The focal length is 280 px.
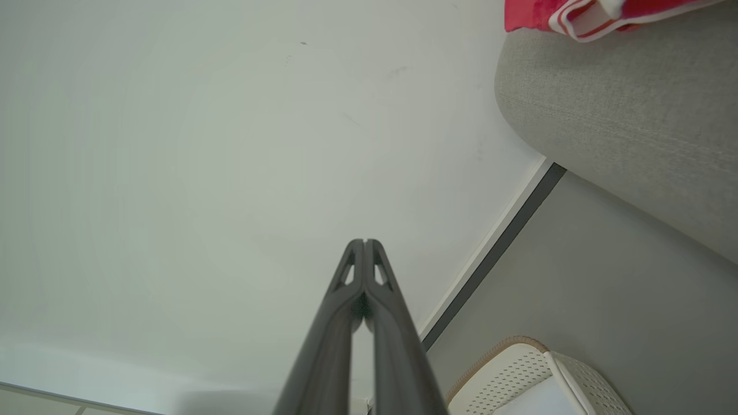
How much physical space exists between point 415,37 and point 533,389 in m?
0.645

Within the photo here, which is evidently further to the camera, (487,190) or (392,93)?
(487,190)

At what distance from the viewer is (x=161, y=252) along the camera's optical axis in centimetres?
65.6

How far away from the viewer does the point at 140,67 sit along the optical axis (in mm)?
462

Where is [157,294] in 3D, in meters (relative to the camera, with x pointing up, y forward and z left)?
(-0.173, 0.724, 0.546)

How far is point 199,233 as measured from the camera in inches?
25.09

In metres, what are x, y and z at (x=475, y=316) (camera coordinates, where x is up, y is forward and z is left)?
(-0.232, 0.744, -0.288)

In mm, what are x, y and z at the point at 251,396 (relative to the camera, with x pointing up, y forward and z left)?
(-599, 988, 409)

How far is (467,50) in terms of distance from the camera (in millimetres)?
482

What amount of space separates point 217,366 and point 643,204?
1.076 metres

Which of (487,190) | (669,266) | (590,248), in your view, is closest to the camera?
(669,266)

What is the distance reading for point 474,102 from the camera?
52.8 cm

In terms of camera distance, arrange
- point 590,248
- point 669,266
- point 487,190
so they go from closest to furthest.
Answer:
point 669,266
point 590,248
point 487,190

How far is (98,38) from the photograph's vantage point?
43.2 centimetres

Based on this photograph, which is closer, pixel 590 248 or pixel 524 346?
pixel 524 346

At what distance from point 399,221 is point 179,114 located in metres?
0.482

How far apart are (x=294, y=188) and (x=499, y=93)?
16.12 inches

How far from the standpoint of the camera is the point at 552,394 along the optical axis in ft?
1.452

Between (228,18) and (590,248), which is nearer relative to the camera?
(228,18)

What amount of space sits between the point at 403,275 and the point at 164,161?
58.6cm

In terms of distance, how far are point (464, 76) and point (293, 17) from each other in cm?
30.7

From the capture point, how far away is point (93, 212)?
590mm

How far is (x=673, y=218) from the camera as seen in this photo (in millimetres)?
209
